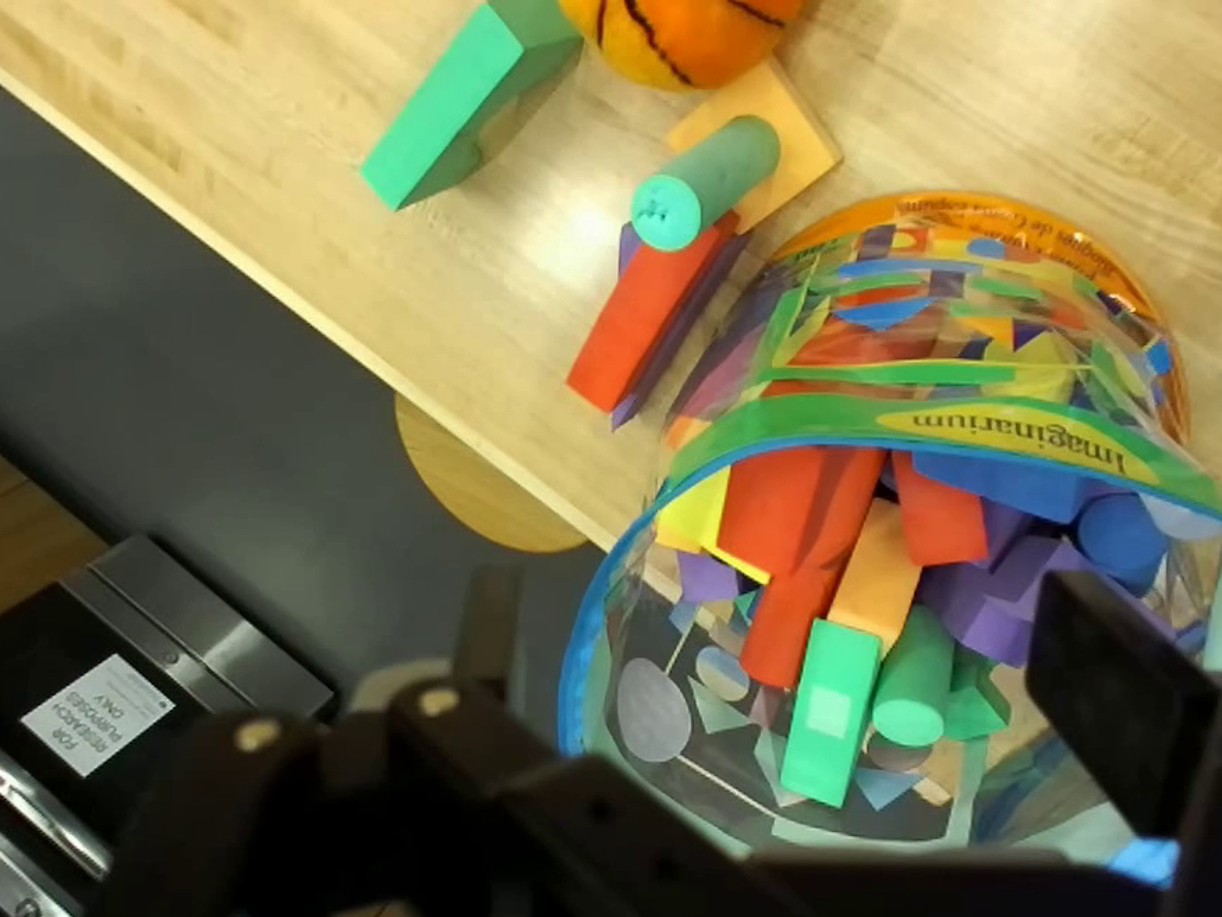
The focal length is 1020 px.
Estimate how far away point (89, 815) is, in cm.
226.9
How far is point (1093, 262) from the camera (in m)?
0.532
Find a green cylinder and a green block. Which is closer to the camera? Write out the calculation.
Green cylinder: pixel (689, 193), depth ≈ 48.8 cm
Green block: pixel (838, 673), depth ≈ 55.9 cm
Comparison: 48.8 < 55.9
Closer: green cylinder
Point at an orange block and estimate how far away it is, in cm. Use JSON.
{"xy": [658, 276], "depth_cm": 59.8}
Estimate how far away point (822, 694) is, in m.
0.565
